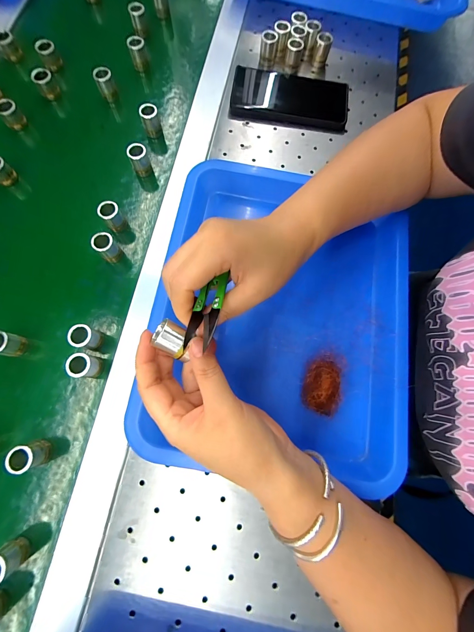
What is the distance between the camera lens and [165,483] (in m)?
0.26

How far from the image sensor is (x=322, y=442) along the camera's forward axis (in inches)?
10.72

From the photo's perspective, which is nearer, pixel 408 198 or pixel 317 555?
pixel 317 555

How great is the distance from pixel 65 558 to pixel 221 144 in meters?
0.54

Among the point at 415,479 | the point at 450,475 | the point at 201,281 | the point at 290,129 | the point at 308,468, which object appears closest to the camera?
the point at 201,281

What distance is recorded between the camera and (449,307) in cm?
23.9

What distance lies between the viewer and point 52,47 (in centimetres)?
37.5

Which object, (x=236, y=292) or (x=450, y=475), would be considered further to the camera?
(x=450, y=475)

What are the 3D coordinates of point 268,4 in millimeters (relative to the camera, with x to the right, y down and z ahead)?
(52, -507, 440)

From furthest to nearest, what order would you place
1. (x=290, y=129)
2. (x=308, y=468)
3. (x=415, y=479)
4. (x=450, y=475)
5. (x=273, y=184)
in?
(x=415, y=479), (x=290, y=129), (x=273, y=184), (x=450, y=475), (x=308, y=468)

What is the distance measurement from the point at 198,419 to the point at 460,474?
0.21m

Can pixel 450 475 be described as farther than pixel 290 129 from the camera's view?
No

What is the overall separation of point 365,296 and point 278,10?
503 millimetres

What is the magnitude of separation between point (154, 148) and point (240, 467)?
412mm

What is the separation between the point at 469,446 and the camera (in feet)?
0.68

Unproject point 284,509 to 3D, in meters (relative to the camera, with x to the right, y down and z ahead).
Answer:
(0.031, 0.128, 0.179)

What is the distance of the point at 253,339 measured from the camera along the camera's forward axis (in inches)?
11.47

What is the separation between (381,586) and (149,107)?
20.54 inches

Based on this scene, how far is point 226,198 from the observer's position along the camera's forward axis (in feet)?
1.12

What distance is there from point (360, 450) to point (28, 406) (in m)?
0.34

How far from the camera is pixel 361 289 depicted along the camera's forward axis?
312mm

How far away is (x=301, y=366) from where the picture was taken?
0.29 metres

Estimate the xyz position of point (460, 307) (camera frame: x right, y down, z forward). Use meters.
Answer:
(0.189, -0.007, 0.229)
